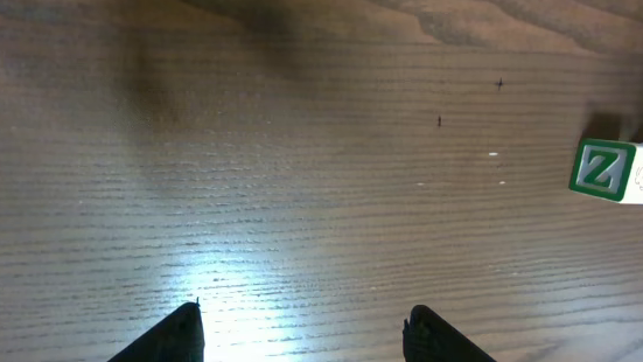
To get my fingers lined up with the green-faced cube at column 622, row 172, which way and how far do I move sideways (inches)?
6.4 in to the right.
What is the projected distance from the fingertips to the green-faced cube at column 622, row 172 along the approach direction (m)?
It's 0.104 m.
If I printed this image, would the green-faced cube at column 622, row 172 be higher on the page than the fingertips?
Yes.
